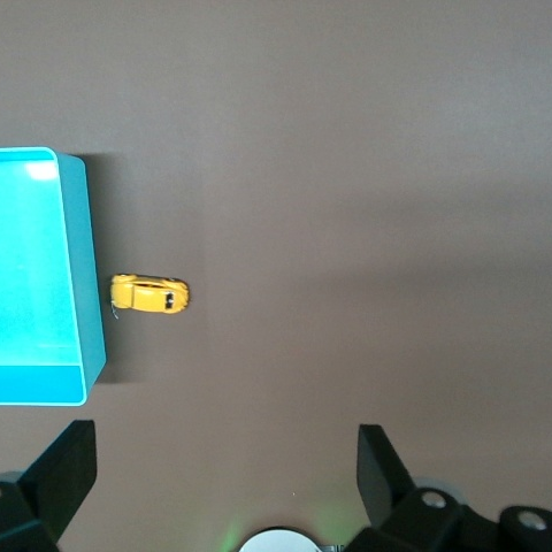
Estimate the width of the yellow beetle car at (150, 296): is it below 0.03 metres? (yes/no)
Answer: No
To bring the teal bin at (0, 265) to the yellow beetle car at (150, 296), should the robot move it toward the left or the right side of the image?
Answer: Right
